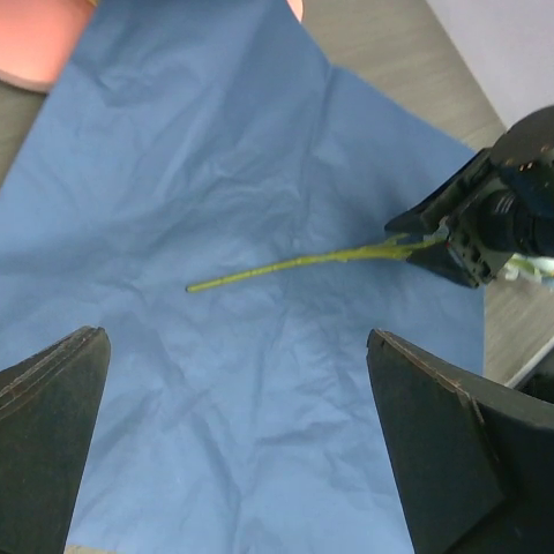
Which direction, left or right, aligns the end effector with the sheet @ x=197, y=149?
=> left
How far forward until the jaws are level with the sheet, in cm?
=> around 30.8 centimeters
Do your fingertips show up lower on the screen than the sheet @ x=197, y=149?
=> yes
